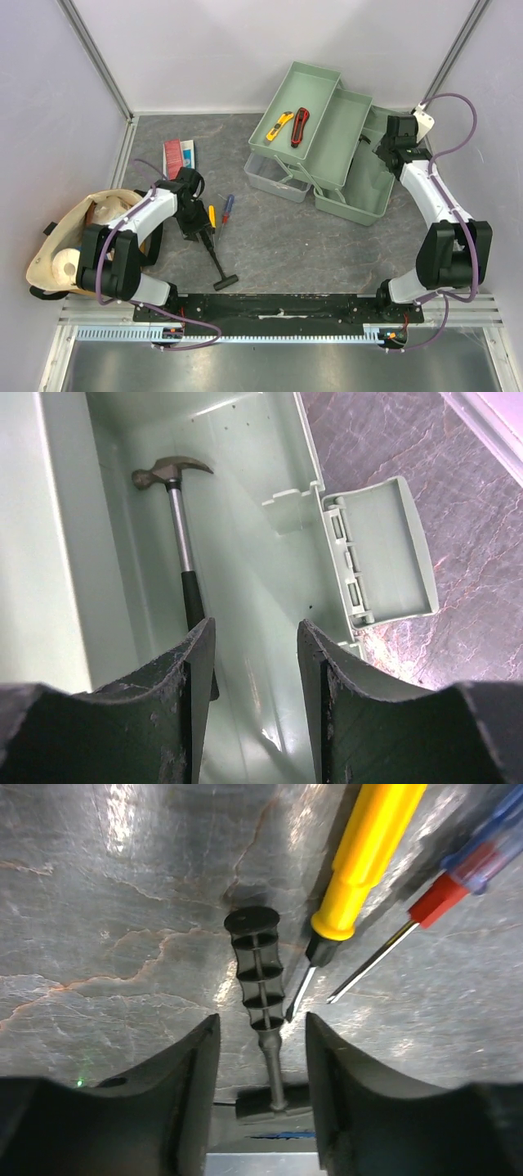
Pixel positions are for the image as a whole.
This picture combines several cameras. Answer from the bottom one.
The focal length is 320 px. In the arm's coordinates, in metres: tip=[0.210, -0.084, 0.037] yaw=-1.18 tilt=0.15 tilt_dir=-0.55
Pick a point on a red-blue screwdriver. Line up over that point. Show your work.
Red-blue screwdriver: at (458, 866)
Spot straight below the gripper: (258, 999)
Offset right in the image ≈ 0.080 m
Offset up in the image ≈ 0.063 m
Image right, in the arm's axes = (cos(yaw), sin(yaw)) = (cos(-1.18), sin(-1.18)) = (0.381, -0.925)
Image up, in the arm's axes = (-sin(yaw), cos(yaw)) = (0.925, 0.381)
Move = offset right × image right + offset up × image up = 0.080 × (0.381, -0.925) + 0.063 × (0.925, 0.381) = (0.089, -0.050) m
New position = tip + move = (0.210, -0.084) + (0.089, -0.050) = (0.299, -0.134) m
Distance to move = √(0.089² + (-0.050)²) = 0.102 m
Already lined up (within 0.02 m)? 0.102 ≥ 0.02, so no
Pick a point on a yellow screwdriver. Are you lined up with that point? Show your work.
Yellow screwdriver: at (368, 857)
Spot straight below the gripper: (258, 999)
Offset right in the image ≈ 0.039 m
Offset up in the image ≈ 0.071 m
Image right, in the arm's axes = (cos(yaw), sin(yaw)) = (cos(-1.18), sin(-1.18)) = (0.381, -0.925)
Image up, in the arm's axes = (-sin(yaw), cos(yaw)) = (0.925, 0.381)
Move = offset right × image right + offset up × image up = 0.039 × (0.381, -0.925) + 0.071 × (0.925, 0.381) = (0.081, -0.009) m
New position = tip + move = (0.210, -0.084) + (0.081, -0.009) = (0.291, -0.093) m
Distance to move = √(0.081² + (-0.009)²) = 0.081 m
Lined up (within 0.02 m)? 0.081 ≥ 0.02, so no
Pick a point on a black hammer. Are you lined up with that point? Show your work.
Black hammer: at (257, 972)
Spot straight below the gripper: (258, 999)
Offset right in the image ≈ 0.000 m
Offset up in the image ≈ 0.017 m
Image right, in the arm's axes = (cos(yaw), sin(yaw)) = (cos(-1.18), sin(-1.18)) = (0.381, -0.925)
Image up, in the arm's axes = (-sin(yaw), cos(yaw)) = (0.925, 0.381)
Move = offset right × image right + offset up × image up = 0.000 × (0.381, -0.925) + 0.017 × (0.925, 0.381) = (0.016, 0.006) m
New position = tip + move = (0.210, -0.084) + (0.016, 0.006) = (0.226, -0.078) m
Distance to move = √(0.016² + 0.006²) = 0.017 m
Lined up (within 0.02 m)? 0.017 < 0.02, so yes
